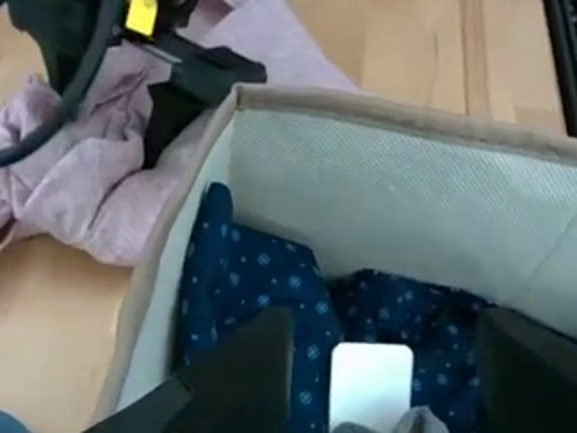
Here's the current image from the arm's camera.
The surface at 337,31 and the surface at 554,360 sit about 51.0 centimetres from each other.
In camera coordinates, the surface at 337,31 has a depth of 54.8 centimetres.
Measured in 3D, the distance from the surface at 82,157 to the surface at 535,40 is 47.8 centimetres.
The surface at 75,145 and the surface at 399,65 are 32.0 centimetres apart.
